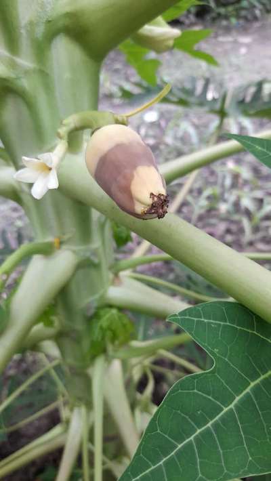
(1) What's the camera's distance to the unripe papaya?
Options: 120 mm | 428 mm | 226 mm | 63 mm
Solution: 428 mm
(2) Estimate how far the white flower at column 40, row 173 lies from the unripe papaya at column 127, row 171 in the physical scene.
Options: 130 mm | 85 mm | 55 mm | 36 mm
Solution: 55 mm
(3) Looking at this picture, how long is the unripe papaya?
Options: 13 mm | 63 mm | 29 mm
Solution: 63 mm
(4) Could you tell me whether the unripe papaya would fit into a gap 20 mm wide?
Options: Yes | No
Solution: No
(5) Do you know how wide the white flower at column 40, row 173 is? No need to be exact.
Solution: 27 mm
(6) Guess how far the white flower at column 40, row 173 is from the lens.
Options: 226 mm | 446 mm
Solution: 446 mm
